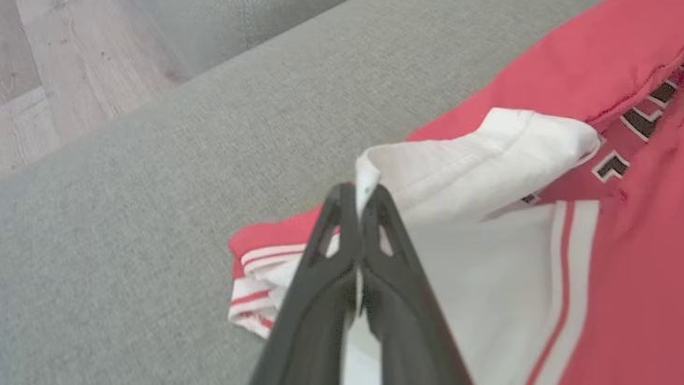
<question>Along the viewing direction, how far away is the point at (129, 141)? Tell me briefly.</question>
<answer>The point at (129, 141) appears at a camera distance of 32.0cm.</answer>
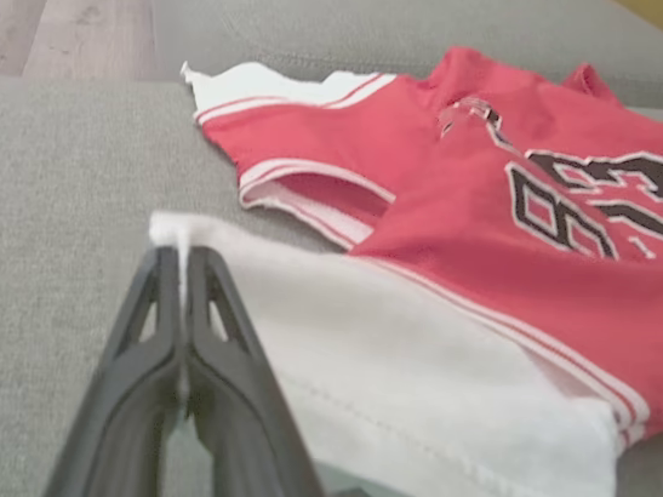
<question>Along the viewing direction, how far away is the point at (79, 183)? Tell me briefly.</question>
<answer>The point at (79, 183) appears at a camera distance of 24.9cm.</answer>
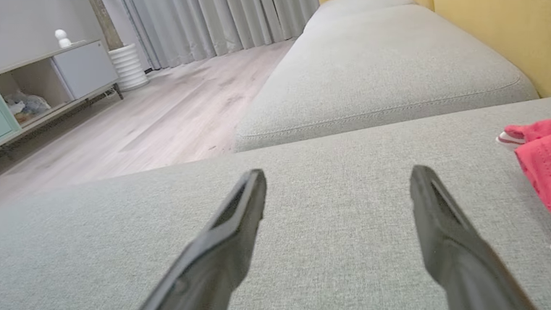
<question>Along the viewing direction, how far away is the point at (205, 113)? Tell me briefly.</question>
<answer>The point at (205, 113) appears at a camera distance of 212.2cm.</answer>
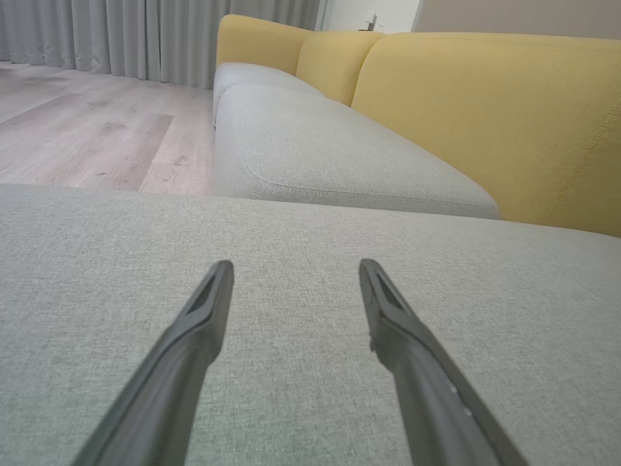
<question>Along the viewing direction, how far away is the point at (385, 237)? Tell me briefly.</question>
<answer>The point at (385, 237) appears at a camera distance of 31.2cm.</answer>
